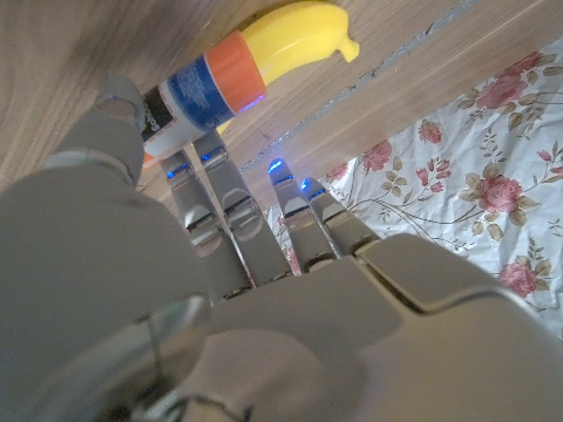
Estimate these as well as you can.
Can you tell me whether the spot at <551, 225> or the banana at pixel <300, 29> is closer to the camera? banana at pixel <300, 29>
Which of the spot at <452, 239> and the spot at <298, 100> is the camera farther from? spot at <452, 239>
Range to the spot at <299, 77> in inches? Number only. 10.1
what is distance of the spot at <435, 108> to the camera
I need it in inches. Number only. 19.1
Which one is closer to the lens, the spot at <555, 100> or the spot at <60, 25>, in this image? spot at <60, 25>
